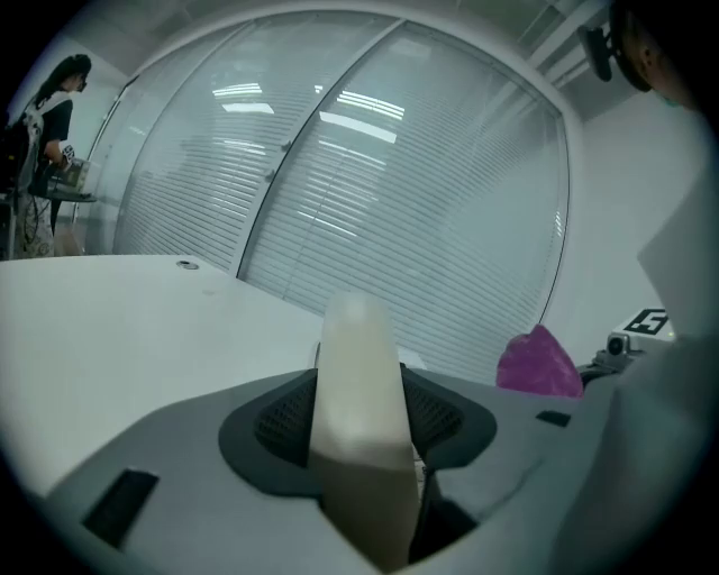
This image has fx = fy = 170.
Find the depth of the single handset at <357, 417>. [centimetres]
around 7.1 centimetres

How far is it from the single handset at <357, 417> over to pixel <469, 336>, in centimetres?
around 57.7 centimetres

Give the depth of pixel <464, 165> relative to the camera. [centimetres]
around 43.3 centimetres

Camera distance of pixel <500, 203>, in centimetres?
around 44.7 centimetres

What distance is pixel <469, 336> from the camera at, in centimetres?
around 49.9 centimetres

